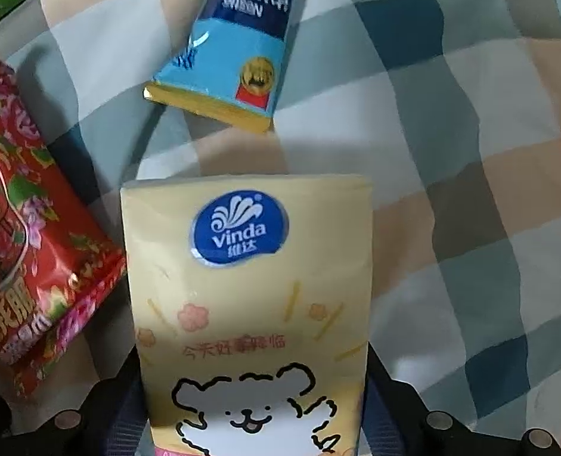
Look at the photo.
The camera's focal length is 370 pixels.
distance the checked cloth @ [493, 146] to the blue tube @ [248, 9] = 0.076 metres
distance camera to the red bag @ [11, 228] = 0.088 metres
the checked cloth @ [493, 146] z-depth = 0.089 metres
the yellow Vinda tissue pack @ [256, 301] distance to camera = 0.084 metres
